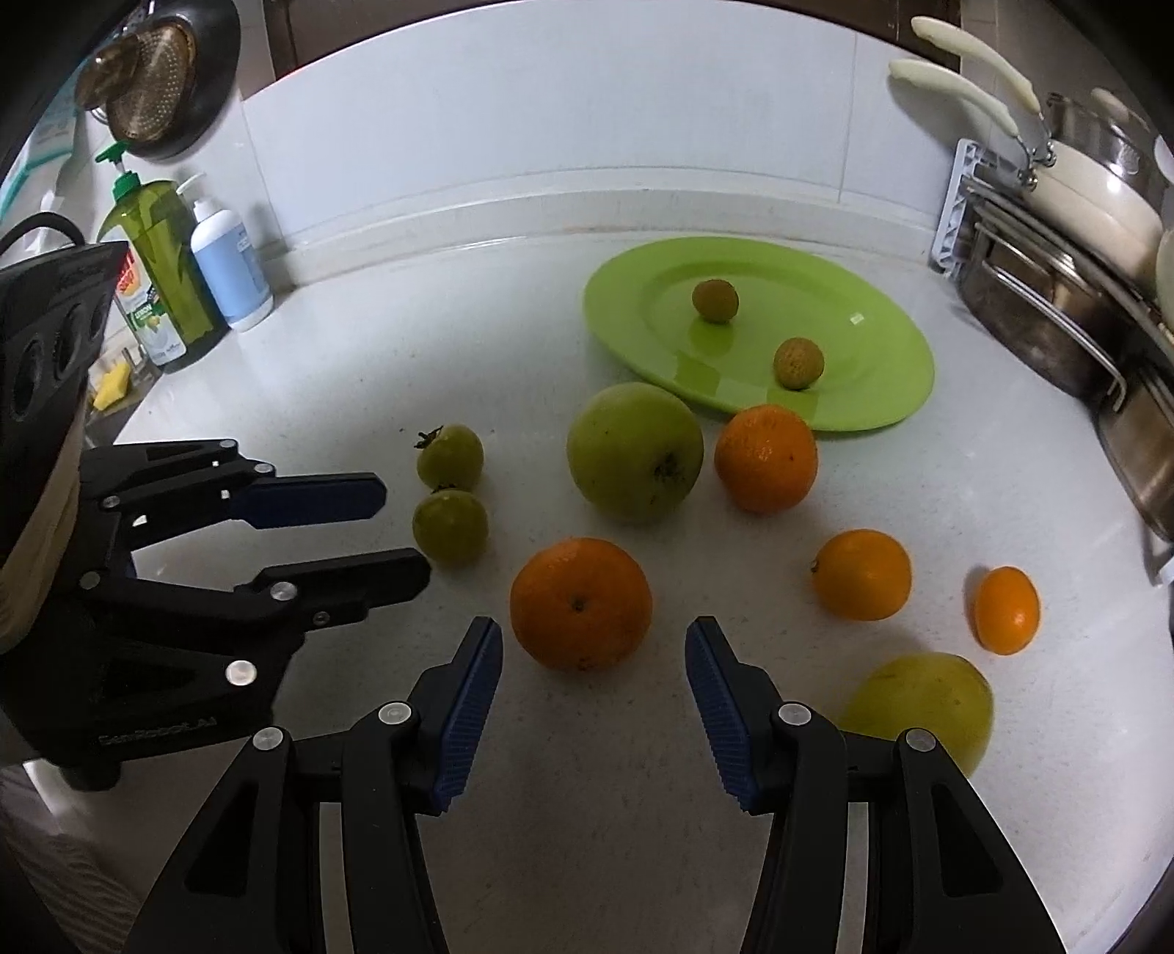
(1) From where this photo was taken, how far away is the lime-green plate?
[A] 38 cm
[B] 23 cm
Solution: [B] 23 cm
(2) Farther one, the yellow-green fruit or the mandarin?
[A] the yellow-green fruit
[B] the mandarin
Solution: [B] the mandarin
(3) Let's figure out how wide the large green apple is.
[A] 8 cm
[B] 14 cm
[C] 5 cm
Solution: [C] 5 cm
(4) Please identify which of the big orange and the large green apple is nearest the camera.
[A] the big orange
[B] the large green apple
Solution: [A] the big orange
